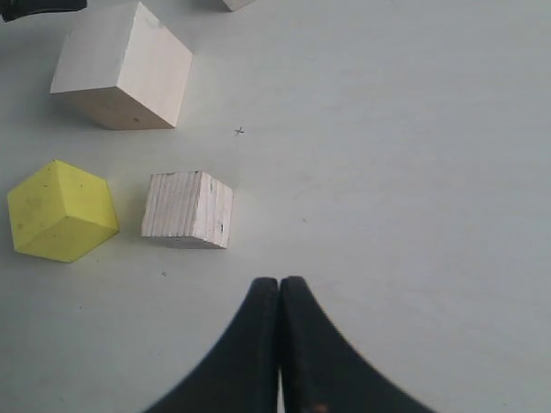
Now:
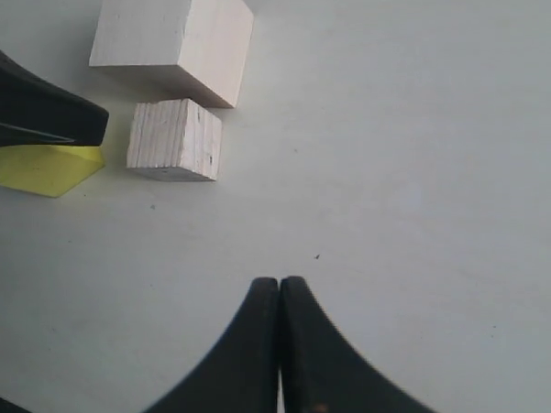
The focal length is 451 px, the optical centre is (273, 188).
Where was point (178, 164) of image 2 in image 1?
[191, 233]
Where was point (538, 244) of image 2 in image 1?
[545, 318]
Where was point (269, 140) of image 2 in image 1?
[279, 209]
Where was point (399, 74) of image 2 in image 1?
[401, 149]
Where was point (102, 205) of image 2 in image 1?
[114, 271]
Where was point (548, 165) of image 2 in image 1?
[549, 239]
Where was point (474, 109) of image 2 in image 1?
[474, 183]
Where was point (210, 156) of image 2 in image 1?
[221, 224]
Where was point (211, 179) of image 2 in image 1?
[221, 247]
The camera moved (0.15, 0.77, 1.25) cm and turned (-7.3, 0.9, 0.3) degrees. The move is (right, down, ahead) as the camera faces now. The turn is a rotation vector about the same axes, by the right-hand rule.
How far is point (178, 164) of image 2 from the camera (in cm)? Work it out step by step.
In image 1: (191, 233)
Lens distortion: small
Without the rotation = (191, 233) rotated by (7.3, -0.9, -0.3) degrees = (184, 176)
Parallax in y = 176 - 164 = 12 px
Pixels from centre = 176 - 188 = -12 px
Depth = (focal length · move down - pixels from centre · move ahead) / parallax = (451 · 0.77 - (-12) · 1.25) / 12 = (347.27 - (-15)) / 12 = 362.27 / 12 = 30.2 cm
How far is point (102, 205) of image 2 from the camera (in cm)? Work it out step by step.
In image 1: (114, 271)
Lens distortion: small
Without the rotation = (114, 271) rotated by (7.3, -0.9, -0.3) degrees = (109, 214)
Parallax in y = 214 - 205 = 9 px, too small to triangulate
Depth by eye ≈ 39.1 cm
